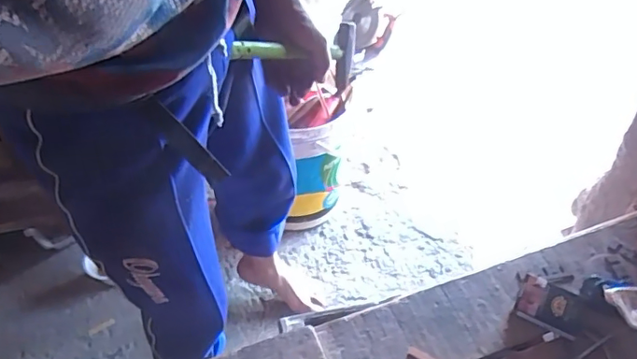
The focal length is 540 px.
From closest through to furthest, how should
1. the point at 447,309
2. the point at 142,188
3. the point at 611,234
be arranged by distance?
the point at 142,188
the point at 447,309
the point at 611,234

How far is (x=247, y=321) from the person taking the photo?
125.8 centimetres

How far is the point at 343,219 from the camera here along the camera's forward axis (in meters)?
1.508

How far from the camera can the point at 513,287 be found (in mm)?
798

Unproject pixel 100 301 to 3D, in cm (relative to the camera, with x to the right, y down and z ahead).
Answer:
(-52.0, 29.1, 127.9)

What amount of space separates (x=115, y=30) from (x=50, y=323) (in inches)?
42.10

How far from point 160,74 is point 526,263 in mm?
619

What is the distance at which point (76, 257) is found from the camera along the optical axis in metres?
1.372

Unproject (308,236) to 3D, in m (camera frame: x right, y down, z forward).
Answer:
(-0.027, 0.154, 1.464)

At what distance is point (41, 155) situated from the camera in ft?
1.774

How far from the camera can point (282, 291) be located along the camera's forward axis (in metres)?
1.246

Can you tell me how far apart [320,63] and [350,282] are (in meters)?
0.779

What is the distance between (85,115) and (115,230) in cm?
16.4

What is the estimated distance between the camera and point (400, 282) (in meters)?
1.359

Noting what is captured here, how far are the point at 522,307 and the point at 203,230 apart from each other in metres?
0.459

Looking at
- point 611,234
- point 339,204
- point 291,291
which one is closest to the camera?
point 611,234

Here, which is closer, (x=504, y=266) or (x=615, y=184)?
(x=504, y=266)

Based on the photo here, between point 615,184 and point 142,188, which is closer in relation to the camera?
point 142,188

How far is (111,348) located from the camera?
1.199m

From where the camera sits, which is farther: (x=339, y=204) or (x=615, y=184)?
(x=339, y=204)

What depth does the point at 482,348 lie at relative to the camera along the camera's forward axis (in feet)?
2.411

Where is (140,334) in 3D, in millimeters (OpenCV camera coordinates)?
(-404, 351, 1216)

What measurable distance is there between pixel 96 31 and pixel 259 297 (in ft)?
3.429
